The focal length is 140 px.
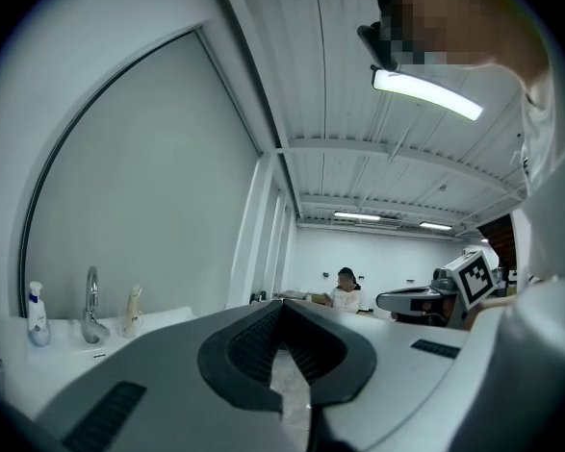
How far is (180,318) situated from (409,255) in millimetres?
5636

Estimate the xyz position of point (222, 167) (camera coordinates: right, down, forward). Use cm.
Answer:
(-54.0, -53.2, 121.2)

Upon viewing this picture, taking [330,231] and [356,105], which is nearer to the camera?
[356,105]

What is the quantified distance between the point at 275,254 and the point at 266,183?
130.5cm

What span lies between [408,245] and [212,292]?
17.837 feet

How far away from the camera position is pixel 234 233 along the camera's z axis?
1513mm

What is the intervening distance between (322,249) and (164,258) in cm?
429.4

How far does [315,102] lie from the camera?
139.7cm

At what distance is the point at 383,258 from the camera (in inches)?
156.35

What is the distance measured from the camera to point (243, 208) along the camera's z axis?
167.6 centimetres

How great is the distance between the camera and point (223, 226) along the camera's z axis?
1.323m

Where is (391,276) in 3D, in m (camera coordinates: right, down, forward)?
(3.375, 1.559, 3.786)

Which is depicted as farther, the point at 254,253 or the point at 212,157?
the point at 254,253

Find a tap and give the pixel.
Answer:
(92, 305)

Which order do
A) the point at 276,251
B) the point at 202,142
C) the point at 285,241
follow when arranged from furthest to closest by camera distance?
1. the point at 285,241
2. the point at 276,251
3. the point at 202,142

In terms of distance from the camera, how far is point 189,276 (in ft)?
2.998

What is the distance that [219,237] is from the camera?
4.181ft

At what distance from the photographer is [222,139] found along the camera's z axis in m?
1.147
